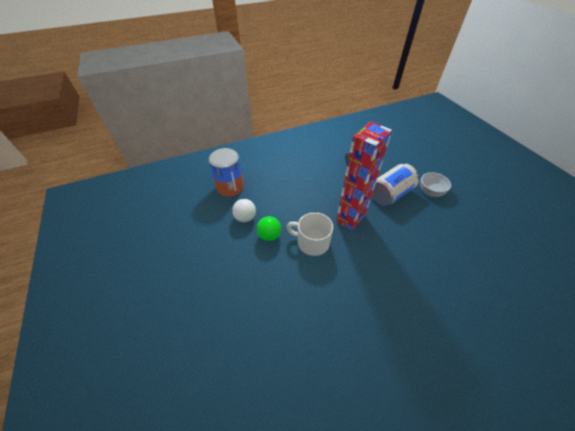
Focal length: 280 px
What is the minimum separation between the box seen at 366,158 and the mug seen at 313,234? 4.8 cm.
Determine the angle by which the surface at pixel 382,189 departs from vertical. 1 deg.
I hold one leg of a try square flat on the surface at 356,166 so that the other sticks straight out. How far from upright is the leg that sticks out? 90 deg.
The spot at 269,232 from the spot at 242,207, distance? 9.3 cm.
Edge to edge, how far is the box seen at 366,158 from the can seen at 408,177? 5.5 cm.
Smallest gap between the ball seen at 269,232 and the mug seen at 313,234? 1.3 cm.
